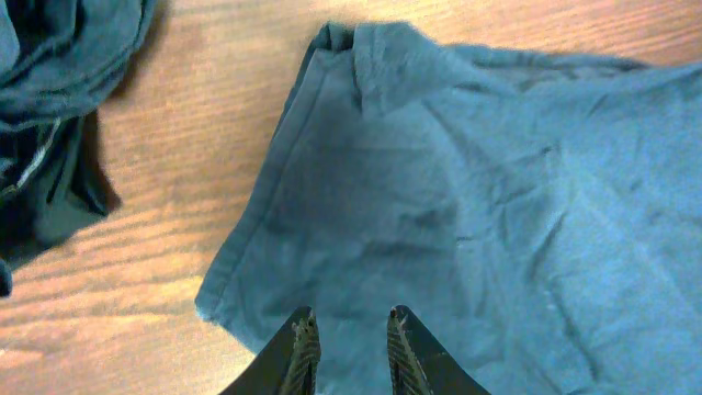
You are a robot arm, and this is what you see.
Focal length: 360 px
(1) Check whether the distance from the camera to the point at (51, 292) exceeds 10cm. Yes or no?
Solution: Yes
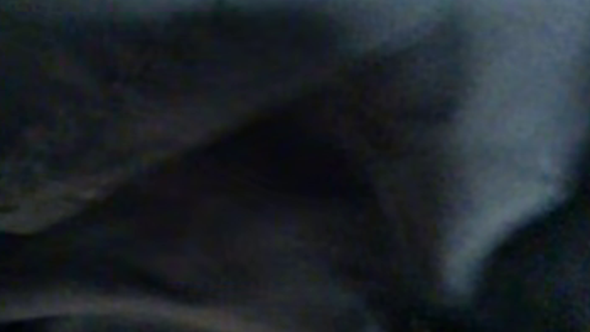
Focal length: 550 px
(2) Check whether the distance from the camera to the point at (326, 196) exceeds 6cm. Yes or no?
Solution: Yes
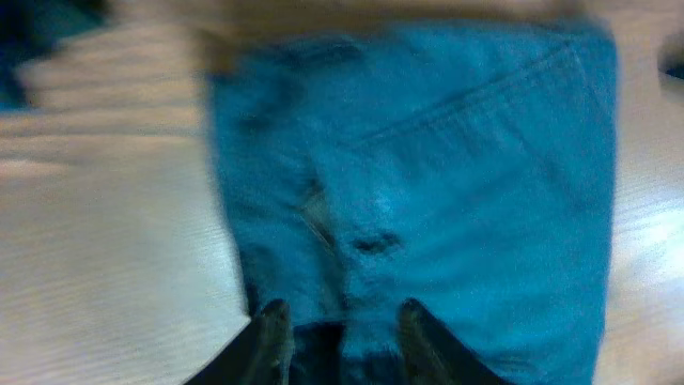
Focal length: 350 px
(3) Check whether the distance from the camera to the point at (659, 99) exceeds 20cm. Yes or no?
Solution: Yes
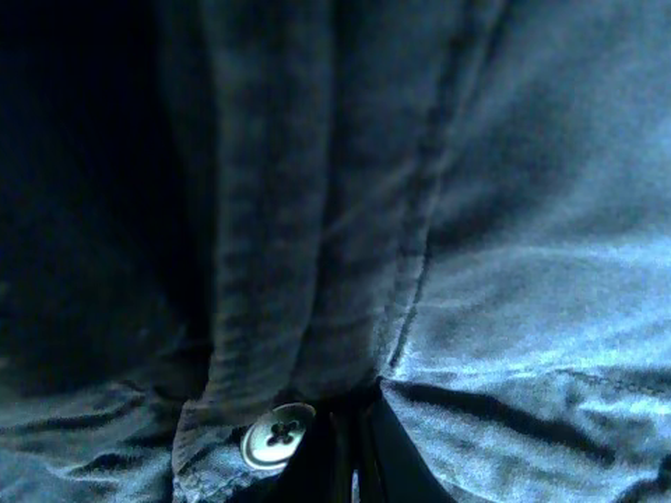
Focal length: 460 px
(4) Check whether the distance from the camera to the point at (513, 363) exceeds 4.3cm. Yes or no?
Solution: Yes
